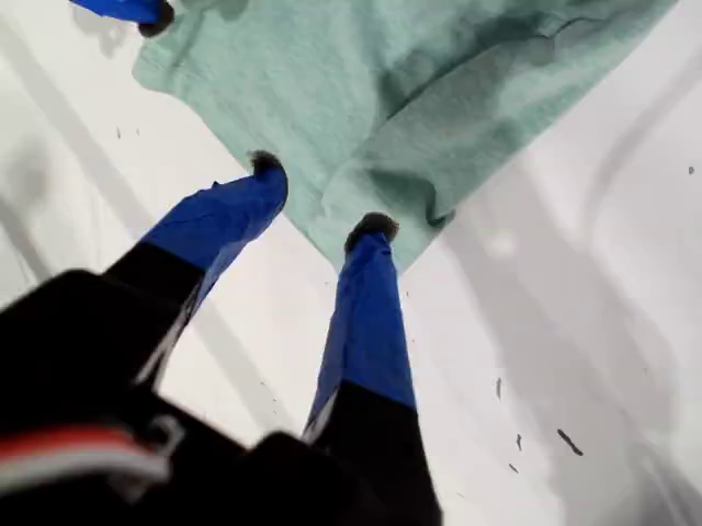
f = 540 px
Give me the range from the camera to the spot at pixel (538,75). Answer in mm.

209 mm.

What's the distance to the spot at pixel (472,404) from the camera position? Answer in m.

0.283 m.

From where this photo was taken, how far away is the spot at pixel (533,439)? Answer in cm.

27.0 cm.

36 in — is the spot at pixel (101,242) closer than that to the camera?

Yes.

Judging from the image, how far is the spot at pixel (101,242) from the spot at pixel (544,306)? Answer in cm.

33.0 cm.

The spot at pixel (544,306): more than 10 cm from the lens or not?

Yes.

